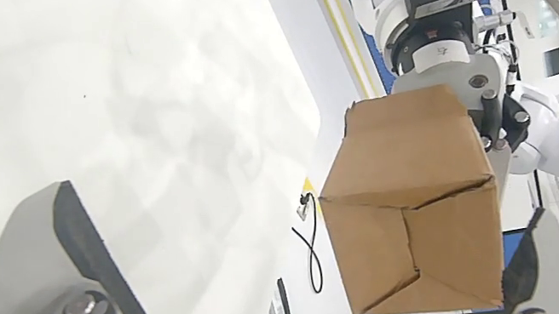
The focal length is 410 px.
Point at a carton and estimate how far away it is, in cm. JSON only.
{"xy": [407, 195], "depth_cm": 19.4}
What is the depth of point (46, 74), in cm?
27.2
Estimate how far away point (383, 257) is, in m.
0.22
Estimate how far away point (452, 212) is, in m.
0.19
